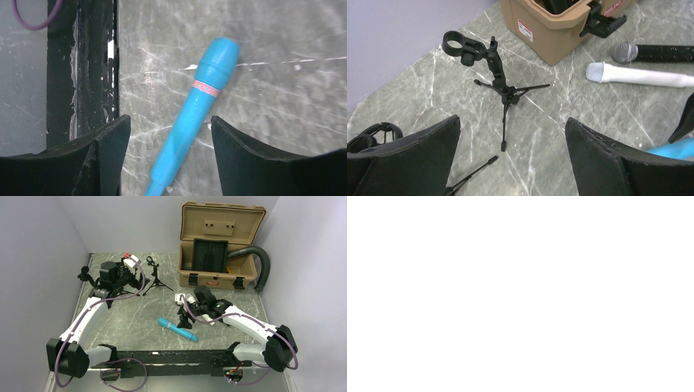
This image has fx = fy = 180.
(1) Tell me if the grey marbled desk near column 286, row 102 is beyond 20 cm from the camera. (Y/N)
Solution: Y
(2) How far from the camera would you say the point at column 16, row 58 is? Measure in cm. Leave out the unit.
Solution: 30.2
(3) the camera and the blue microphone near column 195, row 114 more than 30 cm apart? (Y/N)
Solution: N
